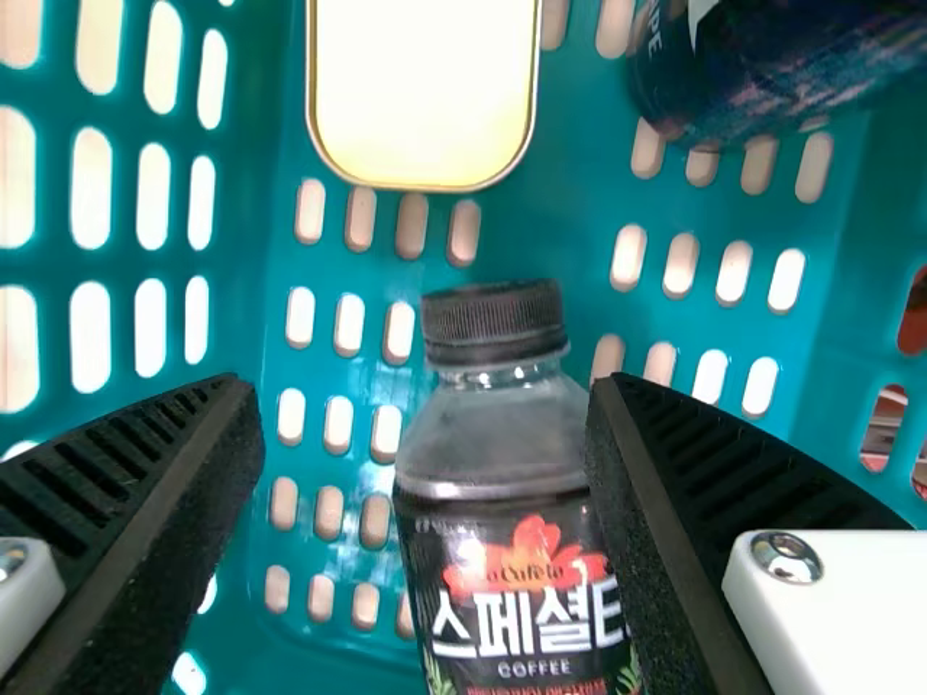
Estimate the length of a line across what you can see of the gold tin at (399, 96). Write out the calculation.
Actual span ≈ 5.6 cm
Edges: (307, 96), (535, 96)
Span in the image = 535 - 307 = 228 px
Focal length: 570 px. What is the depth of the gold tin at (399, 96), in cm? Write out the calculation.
Distance = focal length · actual span / span in the image = 570 · 5.6 / 228 = 14.0 cm
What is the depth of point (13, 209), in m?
0.11
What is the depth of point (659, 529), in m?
0.08
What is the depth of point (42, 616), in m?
0.06
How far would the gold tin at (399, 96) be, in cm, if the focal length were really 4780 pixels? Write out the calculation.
Distance = focal length · actual span / span in the image = 4780 · 5.6 / 228 = 117.4 cm
